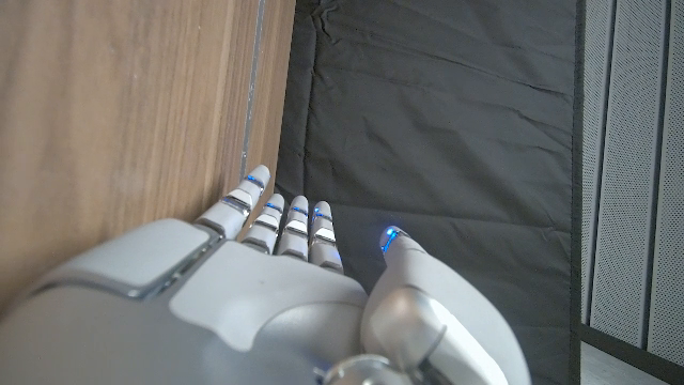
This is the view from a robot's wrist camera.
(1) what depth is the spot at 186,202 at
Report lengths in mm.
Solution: Around 136 mm.
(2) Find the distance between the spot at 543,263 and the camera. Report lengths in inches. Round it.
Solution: About 24 in.
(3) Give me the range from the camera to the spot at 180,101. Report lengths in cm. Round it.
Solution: Depth: 12 cm.
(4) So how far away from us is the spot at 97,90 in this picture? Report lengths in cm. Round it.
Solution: 7 cm from the camera.
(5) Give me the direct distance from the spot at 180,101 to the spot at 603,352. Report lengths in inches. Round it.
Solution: It comes to 67 in.
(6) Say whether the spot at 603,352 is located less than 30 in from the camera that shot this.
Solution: No.
